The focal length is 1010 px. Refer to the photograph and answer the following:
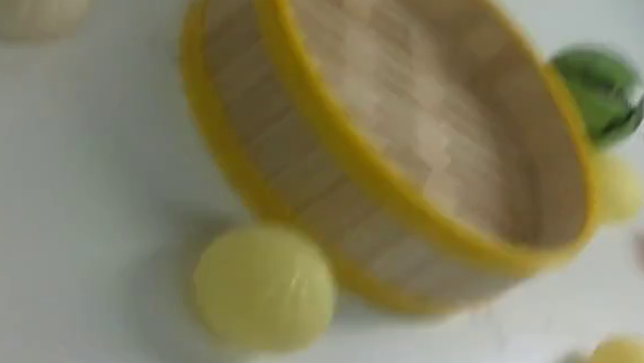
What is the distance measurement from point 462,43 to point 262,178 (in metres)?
0.20

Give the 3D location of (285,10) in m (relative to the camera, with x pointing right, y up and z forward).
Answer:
(-0.015, 0.072, 0.422)

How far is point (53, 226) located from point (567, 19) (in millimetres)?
598

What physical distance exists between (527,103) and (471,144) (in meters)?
0.05

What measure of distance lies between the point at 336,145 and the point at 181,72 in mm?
92

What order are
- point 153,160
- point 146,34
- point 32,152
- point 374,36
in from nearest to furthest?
point 32,152, point 153,160, point 146,34, point 374,36

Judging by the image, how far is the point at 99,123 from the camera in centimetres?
40.2

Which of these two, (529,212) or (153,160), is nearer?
(153,160)

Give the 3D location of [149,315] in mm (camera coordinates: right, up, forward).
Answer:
(-61, -47, 368)

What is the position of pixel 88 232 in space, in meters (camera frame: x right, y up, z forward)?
(-0.083, -0.018, 0.370)

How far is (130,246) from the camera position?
0.38 meters

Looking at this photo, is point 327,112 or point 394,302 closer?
point 327,112

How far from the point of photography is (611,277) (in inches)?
24.94

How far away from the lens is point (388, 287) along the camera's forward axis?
43.6cm

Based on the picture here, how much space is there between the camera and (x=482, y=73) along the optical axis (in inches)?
22.57

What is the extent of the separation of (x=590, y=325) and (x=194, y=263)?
283mm

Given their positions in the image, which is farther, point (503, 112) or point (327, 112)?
point (503, 112)

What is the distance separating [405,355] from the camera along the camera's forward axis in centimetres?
45.3

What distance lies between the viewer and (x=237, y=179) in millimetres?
432

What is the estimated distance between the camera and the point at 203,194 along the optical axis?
420 millimetres

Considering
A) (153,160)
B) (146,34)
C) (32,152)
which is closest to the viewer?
(32,152)

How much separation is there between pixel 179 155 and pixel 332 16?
0.428 feet

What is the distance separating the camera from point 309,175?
0.41m
